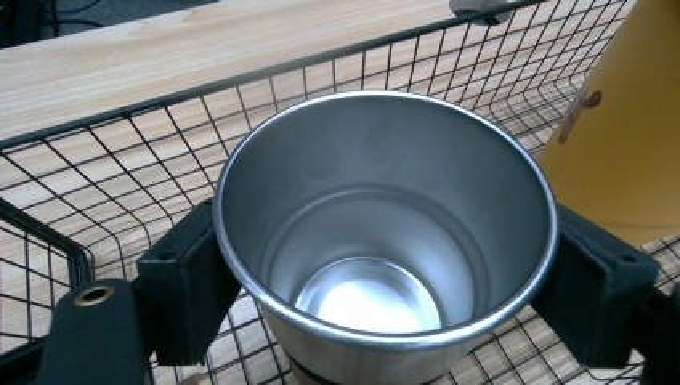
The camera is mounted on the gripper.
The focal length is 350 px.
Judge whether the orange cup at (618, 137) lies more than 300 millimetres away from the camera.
no
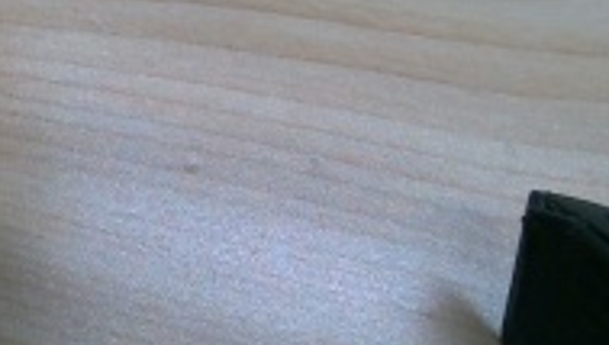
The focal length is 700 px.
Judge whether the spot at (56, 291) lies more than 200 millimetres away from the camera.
no
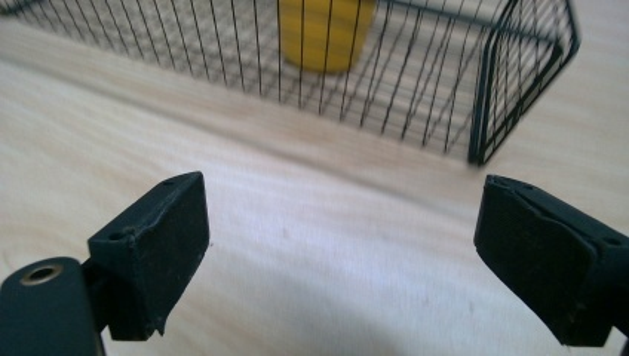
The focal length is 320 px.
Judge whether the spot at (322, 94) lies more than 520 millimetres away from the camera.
no
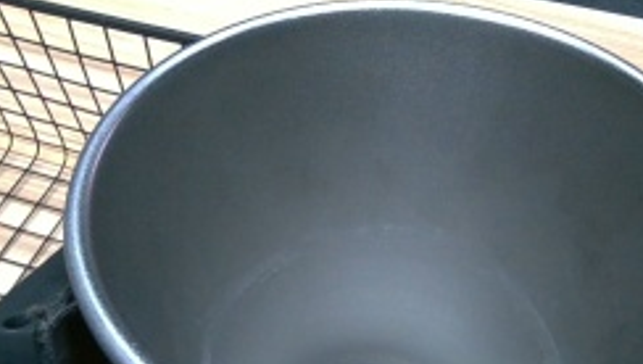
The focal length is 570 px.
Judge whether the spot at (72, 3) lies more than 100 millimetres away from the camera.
yes
